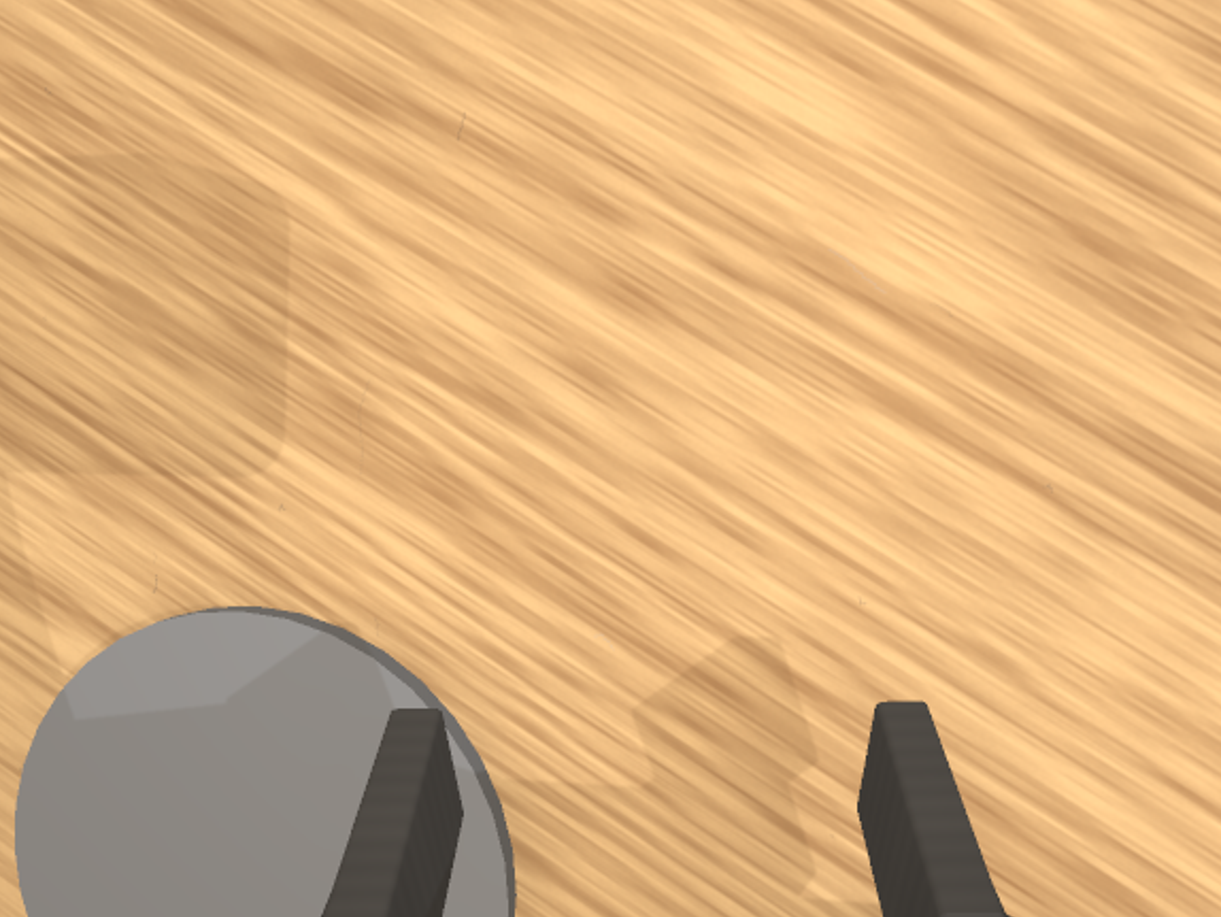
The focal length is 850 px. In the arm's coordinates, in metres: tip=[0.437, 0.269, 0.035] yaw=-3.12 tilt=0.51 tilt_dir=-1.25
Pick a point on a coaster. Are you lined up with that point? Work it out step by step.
Coaster: pixel (230, 807)
Going straight down, the gripper lands at: (682, 699)
Offset right in the image ~ -0.077 m
Offset up in the image ~ -0.021 m
Image right, in the arm's axes = (cos(yaw), sin(yaw)) = (cos(-3.12), sin(-3.12)) = (-1.000, -0.022)
Image up, in the arm's axes = (-sin(yaw), cos(yaw)) = (0.022, -1.000)
Move = offset right * image right + offset up * image up = -0.077 * (-1.000, -0.022) + (-0.021) * (0.022, -1.000) = (0.077, 0.023) m
Target = tip + move = (0.437, 0.269) + (0.077, 0.023) = (0.514, 0.292) m
Length of the move = sqrt(0.077**2 + 0.023**2) = 0.080 m
Lined up (within 0.02 m)? 0.080 >= 0.02, so no
